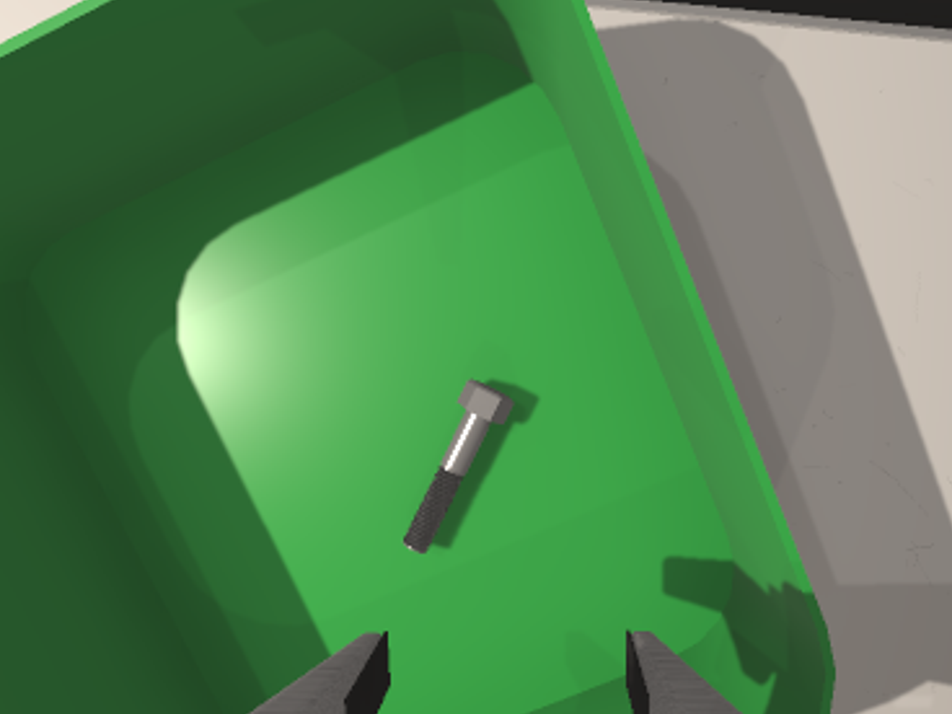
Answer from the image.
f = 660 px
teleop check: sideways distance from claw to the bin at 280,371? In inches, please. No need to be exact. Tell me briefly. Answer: It comes to 3 in left.
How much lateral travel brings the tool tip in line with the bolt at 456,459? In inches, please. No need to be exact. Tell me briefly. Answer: About 1 in left.
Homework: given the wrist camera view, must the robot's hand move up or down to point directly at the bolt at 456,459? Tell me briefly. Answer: Up from the camera's view.
